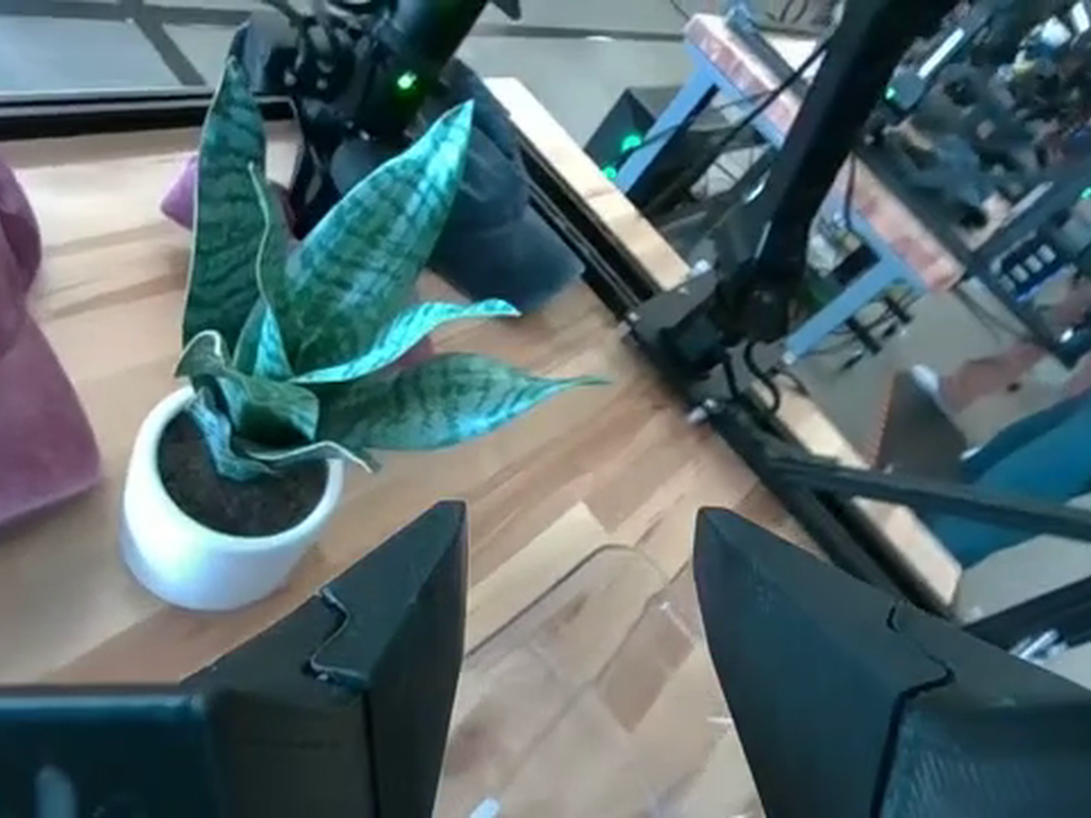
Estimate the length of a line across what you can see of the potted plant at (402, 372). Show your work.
Physical span ≈ 14.7 cm
Endpoints: (183, 324), (538, 402)
Apparent span = √((538 − 183)² + (402 − 324)²) = 363 px
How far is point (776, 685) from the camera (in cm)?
8.1
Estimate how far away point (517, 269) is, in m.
0.631
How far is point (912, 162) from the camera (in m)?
1.715
